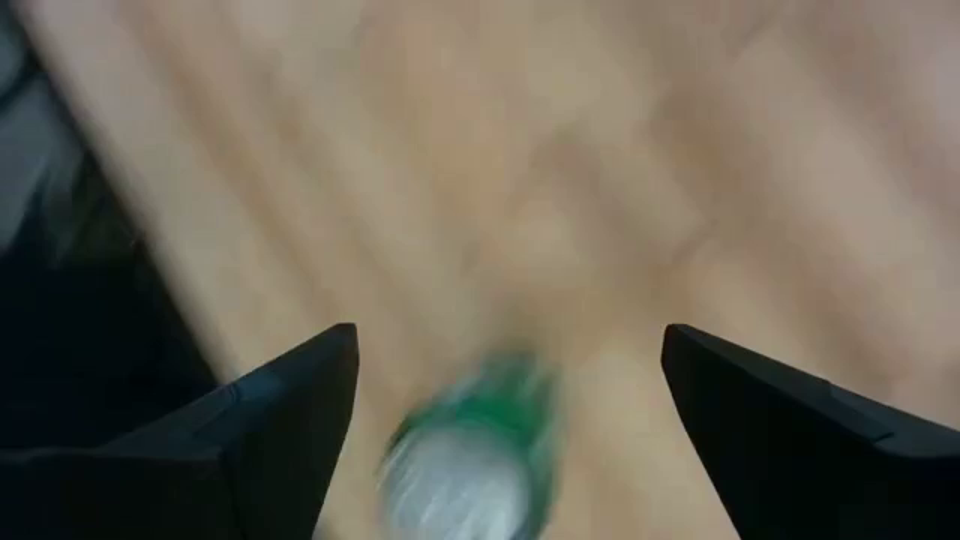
Q: The green can is on the left or the right of the end effector?
A: left
Q: Say the depth of the green can. (in centimetres) Round it.
A: around 17 centimeters
